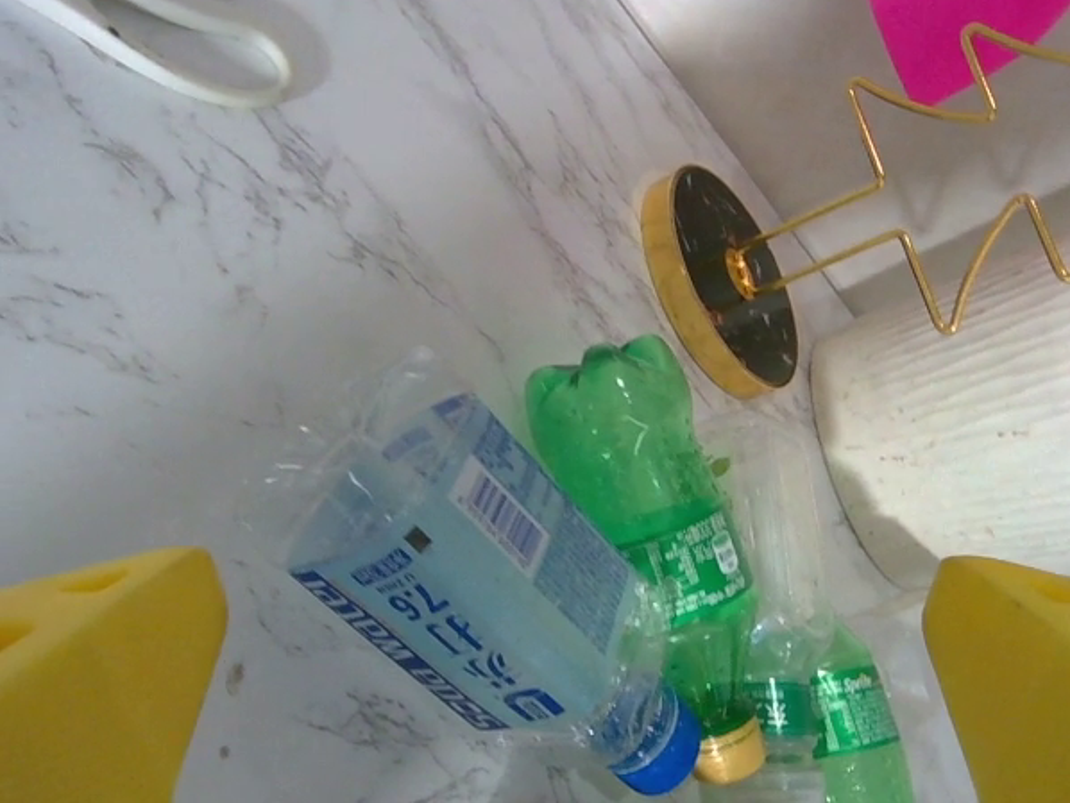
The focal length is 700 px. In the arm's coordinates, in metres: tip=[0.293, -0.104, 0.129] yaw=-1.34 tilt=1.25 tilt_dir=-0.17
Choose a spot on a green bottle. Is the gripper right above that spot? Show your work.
Green bottle: at (611, 417)
Going straight down, the gripper lands at: (189, 664)
Offset right in the picture ≈ 0.100 m
Offset up in the picture ≈ 0.090 m
Picture right, in the arm's axes = (cos(yaw), sin(yaw)) = (cos(-1.34), sin(-1.34)) = (0.229, -0.973)
Picture up, in the arm's axes = (-sin(yaw), cos(yaw)) = (0.973, 0.229)
Move = offset right · picture right + offset up · picture up = 0.100 · (0.229, -0.973) + 0.090 · (0.973, 0.229) = (0.110, -0.077) m
New position = tip + move = (0.293, -0.104) + (0.110, -0.077) = (0.403, -0.181) m
Distance to move = √(0.110² + (-0.077)²) = 0.134 m
Lined up (within 0.02 m)? 0.134 ≥ 0.02, so no
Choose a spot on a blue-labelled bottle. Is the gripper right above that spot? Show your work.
Blue-labelled bottle: at (428, 530)
Going straight down, the gripper lands at: (189, 664)
Offset right in the picture ≈ 0.022 m
Offset up in the picture ≈ 0.027 m
Picture right, in the arm's axes = (cos(yaw), sin(yaw)) = (cos(-1.34), sin(-1.34)) = (0.229, -0.973)
Picture up, in the arm's axes = (-sin(yaw), cos(yaw)) = (0.973, 0.229)
Move = offset right · picture right + offset up · picture up = 0.022 · (0.229, -0.973) + 0.027 · (0.973, 0.229) = (0.031, -0.015) m
New position = tip + move = (0.293, -0.104) + (0.031, -0.015) = (0.324, -0.119) m
Distance to move = √(0.031² + (-0.015)²) = 0.034 m
Lined up (within 0.02 m)? 0.034 ≥ 0.02, so no
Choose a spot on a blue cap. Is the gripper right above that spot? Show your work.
Blue cap: at (662, 762)
Going straight down, the gripper lands at: (189, 664)
Offset right in the picture ≈ 0.133 m
Offset up in the picture ≈ -0.016 m
Picture right, in the arm's axes = (cos(yaw), sin(yaw)) = (cos(-1.34), sin(-1.34)) = (0.229, -0.973)
Picture up, in the arm's axes = (-sin(yaw), cos(yaw)) = (0.973, 0.229)
Move = offset right · picture right + offset up · picture up = 0.133 · (0.229, -0.973) + (-0.016) · (0.973, 0.229) = (0.015, -0.133) m
New position = tip + move = (0.293, -0.104) + (0.015, -0.133) = (0.308, -0.237) m
Distance to move = √(0.015² + (-0.133)²) = 0.134 m
Lined up (within 0.02 m)? 0.134 ≥ 0.02, so no
